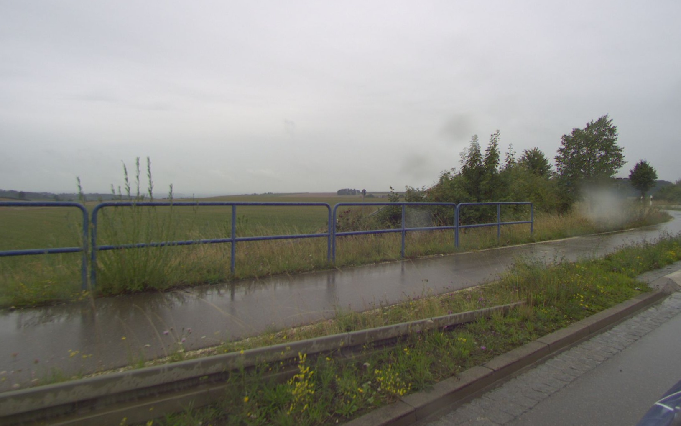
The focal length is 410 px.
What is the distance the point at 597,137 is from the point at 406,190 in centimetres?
1506

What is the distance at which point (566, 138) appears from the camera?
27.7 metres

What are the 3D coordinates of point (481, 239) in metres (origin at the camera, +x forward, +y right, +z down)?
(11.55, 3.90, 0.70)

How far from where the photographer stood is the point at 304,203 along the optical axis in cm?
751

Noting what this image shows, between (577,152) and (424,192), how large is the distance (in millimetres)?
14817

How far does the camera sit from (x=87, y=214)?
17.5 ft

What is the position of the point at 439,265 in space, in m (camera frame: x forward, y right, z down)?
(10.15, 2.40, 1.21)

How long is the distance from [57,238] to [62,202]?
0.45 meters

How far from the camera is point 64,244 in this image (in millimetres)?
5276

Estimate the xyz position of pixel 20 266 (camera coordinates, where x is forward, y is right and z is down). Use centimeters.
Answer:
(568, -440, 71)

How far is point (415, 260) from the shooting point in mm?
9205

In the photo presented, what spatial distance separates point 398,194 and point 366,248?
9.32 m

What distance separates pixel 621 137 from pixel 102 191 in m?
30.5

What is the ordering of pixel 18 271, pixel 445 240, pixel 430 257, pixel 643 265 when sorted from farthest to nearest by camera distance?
pixel 445 240
pixel 430 257
pixel 643 265
pixel 18 271

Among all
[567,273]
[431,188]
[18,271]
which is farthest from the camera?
[431,188]

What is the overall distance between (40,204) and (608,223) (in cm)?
1864

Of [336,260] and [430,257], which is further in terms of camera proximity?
[430,257]

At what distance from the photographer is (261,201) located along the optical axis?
695 centimetres

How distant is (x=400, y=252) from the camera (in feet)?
30.7

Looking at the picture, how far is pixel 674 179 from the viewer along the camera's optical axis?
59.4 metres

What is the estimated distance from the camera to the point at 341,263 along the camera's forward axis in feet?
26.2

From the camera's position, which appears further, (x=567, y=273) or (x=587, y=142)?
(x=587, y=142)

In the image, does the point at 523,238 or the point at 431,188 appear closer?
the point at 523,238
